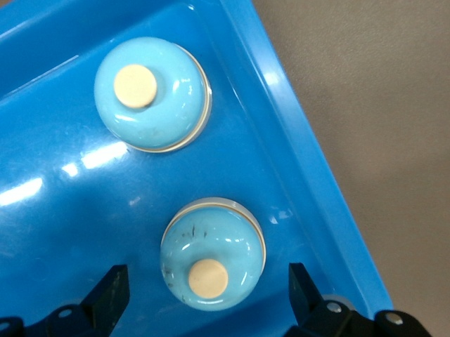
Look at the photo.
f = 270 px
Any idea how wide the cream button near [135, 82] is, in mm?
Approximately 20 mm.
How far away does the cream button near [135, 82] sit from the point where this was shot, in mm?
Approximately 126 mm.
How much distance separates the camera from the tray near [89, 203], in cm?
Approximately 17.6 cm.
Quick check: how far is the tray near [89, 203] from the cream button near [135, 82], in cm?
Approximately 9.3 cm.
